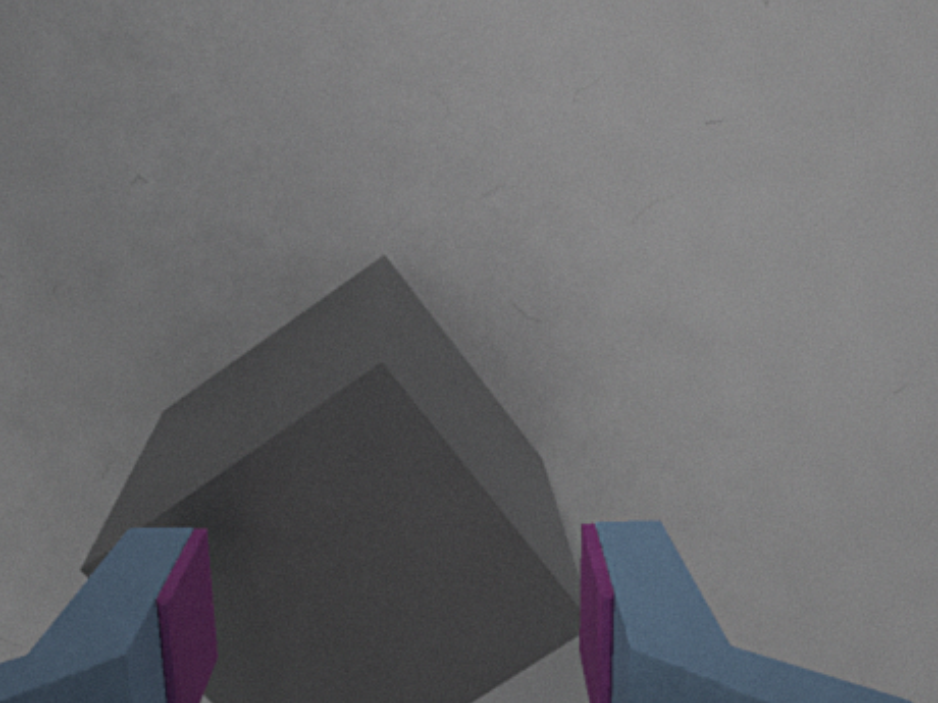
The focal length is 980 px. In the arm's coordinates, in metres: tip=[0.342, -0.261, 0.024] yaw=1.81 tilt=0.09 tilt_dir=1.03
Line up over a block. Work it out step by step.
Block: at (357, 528)
Where the gripper would land: (396, 537)
Error right in the picture: about -0.006 m
Error up in the picture: about 0.001 m
Picture right, in the arm's axes = (cos(yaw), sin(yaw)) = (cos(1.81), sin(1.81)) = (-0.237, 0.972)
Picture up, in the arm's axes = (-sin(yaw), cos(yaw)) = (-0.972, -0.237)
Move = error right * picture right + error up * picture up = -0.006 * (-0.237, 0.972) + 0.001 * (-0.972, -0.237) = (0.000, -0.006) m
New position = tip + move = (0.342, -0.261) + (0.000, -0.006) = (0.342, -0.267) m
Length of the move = sqrt(0.000^2 + (-0.006)^2) = 0.006 m
Lined up before the move (within 0.02 m)? 0.006 < 0.02, so yes
